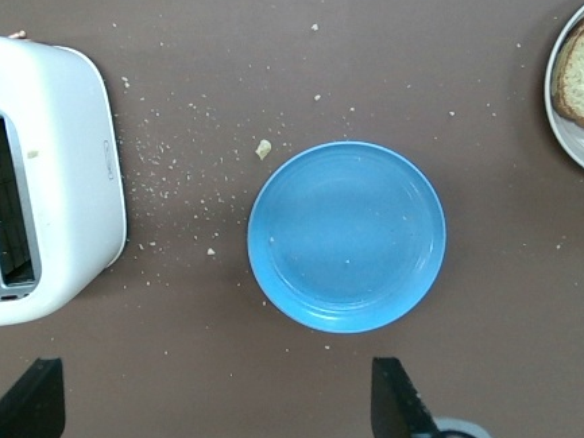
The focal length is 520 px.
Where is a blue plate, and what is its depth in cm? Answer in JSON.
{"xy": [345, 225], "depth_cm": 54.2}
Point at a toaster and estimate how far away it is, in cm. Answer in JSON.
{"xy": [22, 105], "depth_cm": 37.7}
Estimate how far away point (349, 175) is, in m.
0.531
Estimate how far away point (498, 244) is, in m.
0.546
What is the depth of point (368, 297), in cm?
55.1
